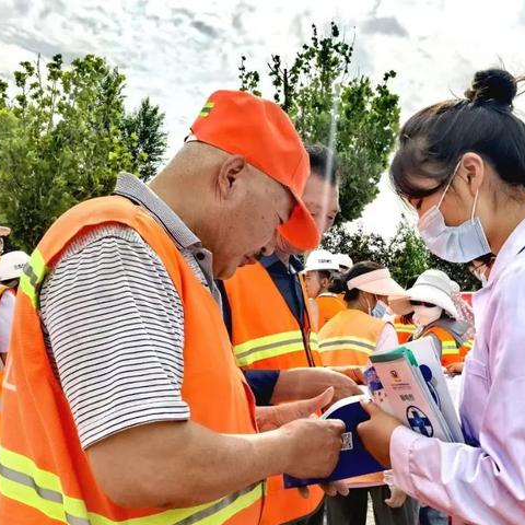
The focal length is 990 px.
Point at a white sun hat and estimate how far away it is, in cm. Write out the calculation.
Location: (428, 293)
Opposite edges: (388, 302), (458, 286)
Apparent size = √((458 − 388)² + (302 − 286)²) = 72 px
True size ≈ 23.0 cm
Distance = focal length × true size ÷ apparent size = 990 × 23.0 ÷ 72 = 316.2 cm
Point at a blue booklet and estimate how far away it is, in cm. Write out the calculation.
Location: (350, 446)
Opposite edges: (329, 481), (362, 395)
Apparent size = √((362 − 329)² + (481 − 395)²) = 92 px
True size ≈ 13.3 cm
Distance = focal length × true size ÷ apparent size = 990 × 13.3 ÷ 92 = 143.1 cm
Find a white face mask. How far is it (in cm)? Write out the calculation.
Location: (454, 236)
Opposite edges: (430, 208), (476, 257)
Apparent size = √((476 − 430)² + (257 − 208)²) = 67 px
True size ≈ 9.7 cm
Distance = focal length × true size ÷ apparent size = 990 × 9.7 ÷ 67 = 143.3 cm
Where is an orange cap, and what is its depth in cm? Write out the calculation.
Location: (261, 150)
Opposite edges: (219, 91), (319, 238)
Apparent size = √((319 − 219)² + (238 − 91)²) = 178 px
True size ≈ 24.5 cm
Distance = focal length × true size ÷ apparent size = 990 × 24.5 ÷ 178 = 136.3 cm
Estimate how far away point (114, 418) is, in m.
1.118
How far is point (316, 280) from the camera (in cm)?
383.4
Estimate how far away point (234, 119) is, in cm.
134.1
